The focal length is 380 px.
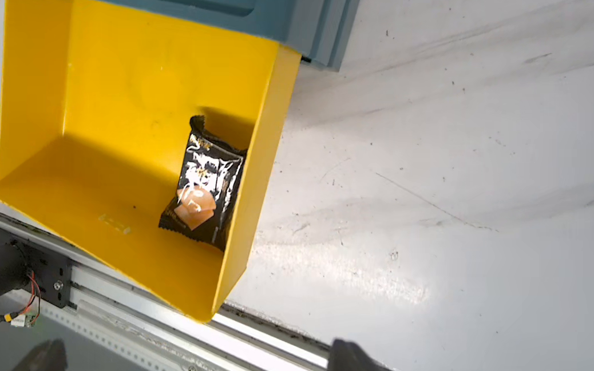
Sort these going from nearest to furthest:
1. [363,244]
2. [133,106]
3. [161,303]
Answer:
1. [133,106]
2. [363,244]
3. [161,303]

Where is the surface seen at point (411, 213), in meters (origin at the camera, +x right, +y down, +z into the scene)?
(0.094, 0.021, 0.381)

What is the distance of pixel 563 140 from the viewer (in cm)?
34.7

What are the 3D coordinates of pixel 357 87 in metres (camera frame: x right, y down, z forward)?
(0.051, -0.084, 0.370)

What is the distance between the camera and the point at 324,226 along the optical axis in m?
0.399

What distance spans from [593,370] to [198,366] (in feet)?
1.150

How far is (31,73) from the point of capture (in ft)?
0.778

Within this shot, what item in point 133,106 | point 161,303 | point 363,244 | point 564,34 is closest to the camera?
point 133,106

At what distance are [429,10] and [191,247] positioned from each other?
26.7 centimetres

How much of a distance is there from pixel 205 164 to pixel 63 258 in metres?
0.368

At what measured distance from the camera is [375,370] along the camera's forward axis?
0.302 ft

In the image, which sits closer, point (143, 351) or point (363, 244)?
point (363, 244)

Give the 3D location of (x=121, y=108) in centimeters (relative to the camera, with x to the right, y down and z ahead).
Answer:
(-13.1, -5.3, 26.4)

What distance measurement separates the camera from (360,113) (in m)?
0.374

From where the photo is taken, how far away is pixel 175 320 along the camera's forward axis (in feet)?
1.503

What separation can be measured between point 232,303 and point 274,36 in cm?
33.5

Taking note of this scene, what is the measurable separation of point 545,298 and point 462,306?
2.23 inches

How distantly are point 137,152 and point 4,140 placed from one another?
97 millimetres

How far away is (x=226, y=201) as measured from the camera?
0.798 ft

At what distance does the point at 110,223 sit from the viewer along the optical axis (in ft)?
0.821

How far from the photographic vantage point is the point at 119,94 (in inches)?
10.29

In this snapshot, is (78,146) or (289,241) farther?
(289,241)

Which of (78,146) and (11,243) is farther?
(11,243)
